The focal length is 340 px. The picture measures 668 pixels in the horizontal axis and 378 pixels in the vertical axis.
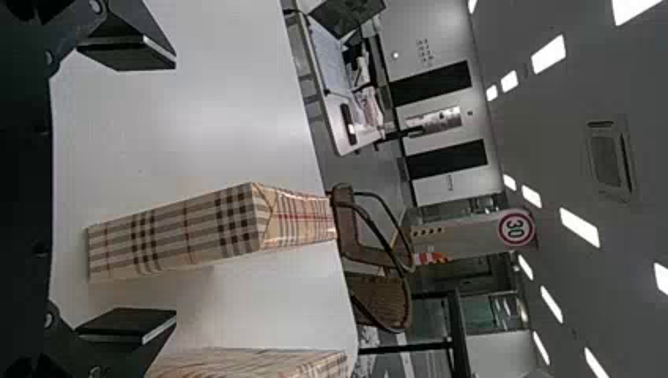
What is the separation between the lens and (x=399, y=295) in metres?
1.551

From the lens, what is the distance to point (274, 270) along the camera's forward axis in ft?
1.203

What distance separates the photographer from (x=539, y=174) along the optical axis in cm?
602.3

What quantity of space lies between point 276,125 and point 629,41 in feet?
12.176

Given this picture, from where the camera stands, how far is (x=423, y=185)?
9785mm

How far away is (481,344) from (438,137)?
18.432 feet

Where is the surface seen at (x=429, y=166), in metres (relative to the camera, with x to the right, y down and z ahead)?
(2.545, -0.604, 9.695)

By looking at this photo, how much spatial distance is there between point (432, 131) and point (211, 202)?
9899 millimetres

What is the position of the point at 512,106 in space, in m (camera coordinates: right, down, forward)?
(3.478, -1.631, 6.828)

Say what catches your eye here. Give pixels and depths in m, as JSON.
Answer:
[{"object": "plaid box", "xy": [172, 237], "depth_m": 0.159}]

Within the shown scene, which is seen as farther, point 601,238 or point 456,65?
point 456,65

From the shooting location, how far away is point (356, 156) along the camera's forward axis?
4844 millimetres

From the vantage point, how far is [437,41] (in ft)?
30.212

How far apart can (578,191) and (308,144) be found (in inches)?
202.72

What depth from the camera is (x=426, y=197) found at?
979.5 centimetres

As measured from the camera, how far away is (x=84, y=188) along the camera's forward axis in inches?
7.35

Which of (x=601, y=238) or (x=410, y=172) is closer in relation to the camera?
(x=601, y=238)

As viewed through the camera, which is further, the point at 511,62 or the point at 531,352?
the point at 531,352
